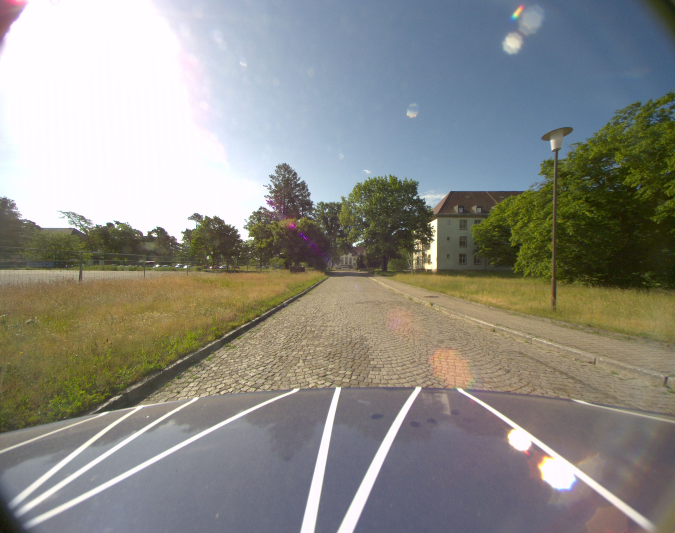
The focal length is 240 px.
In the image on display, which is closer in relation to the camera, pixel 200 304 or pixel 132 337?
pixel 132 337

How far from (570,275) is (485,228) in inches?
908

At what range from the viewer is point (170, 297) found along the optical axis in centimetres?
763

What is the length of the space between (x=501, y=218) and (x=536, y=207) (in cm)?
2532

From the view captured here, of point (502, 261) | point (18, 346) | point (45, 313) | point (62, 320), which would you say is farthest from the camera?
point (502, 261)

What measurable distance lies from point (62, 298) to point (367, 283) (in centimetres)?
1978

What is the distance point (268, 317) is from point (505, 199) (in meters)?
49.9

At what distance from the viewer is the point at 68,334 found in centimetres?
408

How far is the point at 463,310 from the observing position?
8.95 m

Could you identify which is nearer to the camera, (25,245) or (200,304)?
(200,304)

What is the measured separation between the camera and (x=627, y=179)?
1297 cm

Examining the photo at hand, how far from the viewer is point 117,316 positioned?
5.99m

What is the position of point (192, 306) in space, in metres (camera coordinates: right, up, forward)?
(-4.51, -1.14, 7.28)

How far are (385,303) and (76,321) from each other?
9554 mm

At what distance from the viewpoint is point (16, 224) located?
69376mm

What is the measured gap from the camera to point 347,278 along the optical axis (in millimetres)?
28541

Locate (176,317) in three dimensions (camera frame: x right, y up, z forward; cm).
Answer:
(-423, -125, 618)

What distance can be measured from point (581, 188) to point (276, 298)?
18883 millimetres

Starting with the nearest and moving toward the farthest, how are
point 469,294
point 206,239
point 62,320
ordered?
point 62,320, point 469,294, point 206,239

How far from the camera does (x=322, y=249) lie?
47.2 meters

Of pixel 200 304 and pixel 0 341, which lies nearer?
pixel 0 341

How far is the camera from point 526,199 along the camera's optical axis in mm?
18127

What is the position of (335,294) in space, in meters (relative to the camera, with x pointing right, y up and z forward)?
(-0.22, -1.60, 14.98)
